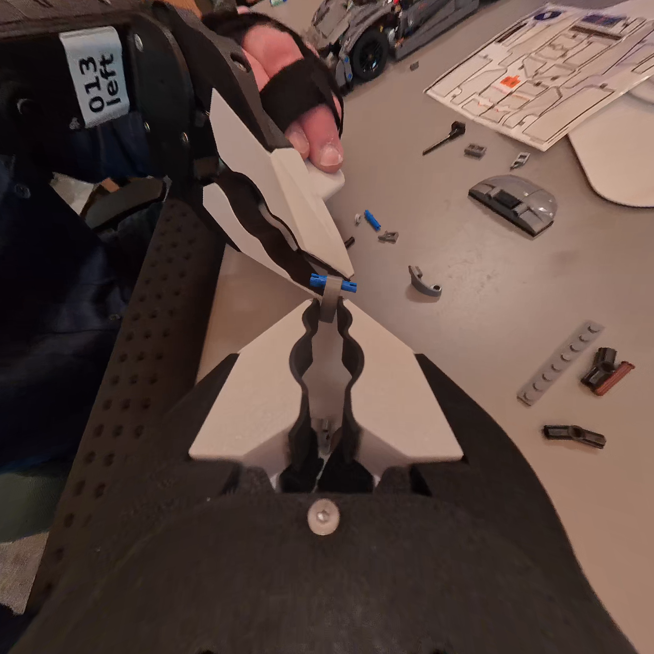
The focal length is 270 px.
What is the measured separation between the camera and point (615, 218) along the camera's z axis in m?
0.186

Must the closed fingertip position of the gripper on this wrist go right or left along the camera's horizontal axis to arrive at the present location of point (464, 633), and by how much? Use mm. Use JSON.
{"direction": "right", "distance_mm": 18}

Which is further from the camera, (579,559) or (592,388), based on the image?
(592,388)

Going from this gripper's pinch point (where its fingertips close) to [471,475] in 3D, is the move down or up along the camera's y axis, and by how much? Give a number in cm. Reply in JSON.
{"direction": "down", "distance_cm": 4.7}

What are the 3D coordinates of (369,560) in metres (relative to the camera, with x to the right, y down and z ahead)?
(0.007, 0.038, 0.044)

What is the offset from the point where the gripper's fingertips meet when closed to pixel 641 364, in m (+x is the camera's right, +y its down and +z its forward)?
(0.174, 0.036, 0.000)

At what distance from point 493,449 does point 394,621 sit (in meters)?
0.042

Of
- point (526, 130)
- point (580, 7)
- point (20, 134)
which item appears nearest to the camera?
point (20, 134)

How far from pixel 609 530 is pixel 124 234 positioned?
0.648 meters

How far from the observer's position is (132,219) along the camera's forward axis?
1.602 ft

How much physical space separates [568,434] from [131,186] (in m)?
0.842

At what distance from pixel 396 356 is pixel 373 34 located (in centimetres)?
39.6

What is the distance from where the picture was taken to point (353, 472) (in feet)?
0.589

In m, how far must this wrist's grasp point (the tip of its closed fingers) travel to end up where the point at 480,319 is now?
0.113

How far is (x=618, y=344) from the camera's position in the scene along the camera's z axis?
16.0 centimetres

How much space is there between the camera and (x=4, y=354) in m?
0.248

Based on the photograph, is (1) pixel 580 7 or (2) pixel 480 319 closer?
(2) pixel 480 319

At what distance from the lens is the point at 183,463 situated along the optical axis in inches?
2.43

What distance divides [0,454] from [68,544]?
17.4cm

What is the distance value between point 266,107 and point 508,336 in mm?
195

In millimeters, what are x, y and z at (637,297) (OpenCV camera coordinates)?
(187, -18, 165)

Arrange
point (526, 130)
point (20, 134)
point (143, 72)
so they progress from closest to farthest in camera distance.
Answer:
point (20, 134) → point (143, 72) → point (526, 130)

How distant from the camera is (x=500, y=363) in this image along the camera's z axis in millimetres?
176

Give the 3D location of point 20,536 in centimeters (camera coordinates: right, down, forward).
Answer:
(-39.5, 27.0, 35.4)

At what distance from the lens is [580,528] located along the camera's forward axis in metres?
0.136

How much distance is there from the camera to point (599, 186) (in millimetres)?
195

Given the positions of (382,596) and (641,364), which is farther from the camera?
(641,364)
